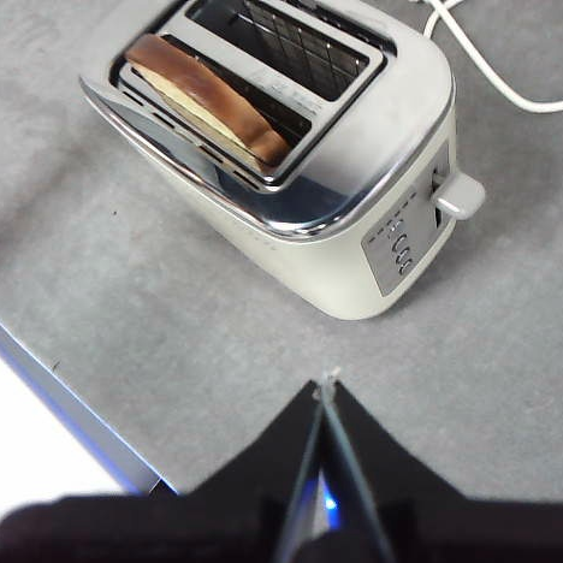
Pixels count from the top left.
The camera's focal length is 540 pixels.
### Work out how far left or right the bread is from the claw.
About 0.072 meters to the left.

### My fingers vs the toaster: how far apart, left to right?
Close to 0.009 meters to the right.

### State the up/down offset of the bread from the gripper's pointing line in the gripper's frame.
0.066 meters up in the tool frame.

